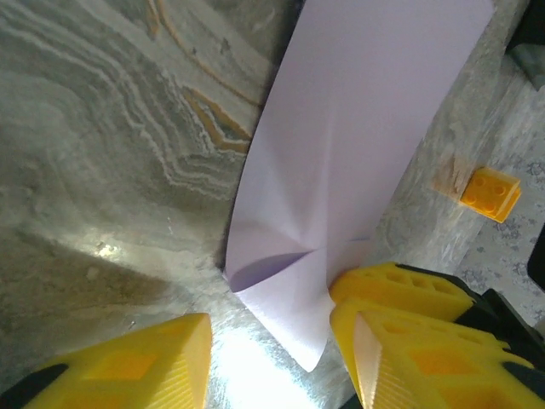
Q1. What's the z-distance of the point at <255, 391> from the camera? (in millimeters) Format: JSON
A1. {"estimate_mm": 159}

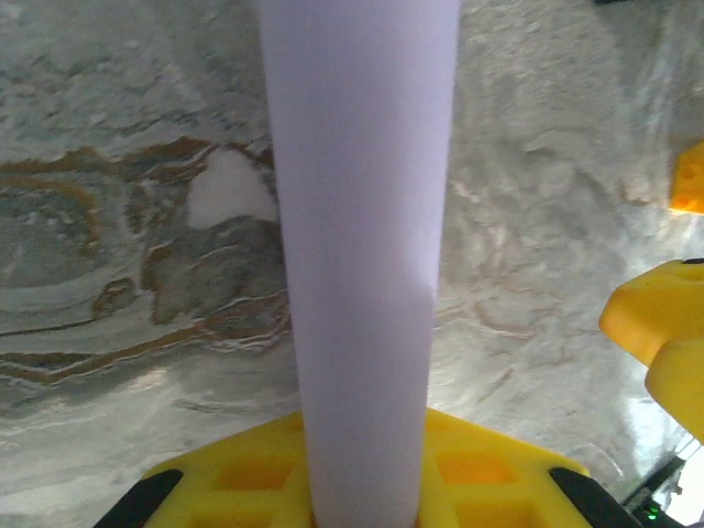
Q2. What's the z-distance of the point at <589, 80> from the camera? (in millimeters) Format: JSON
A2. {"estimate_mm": 167}

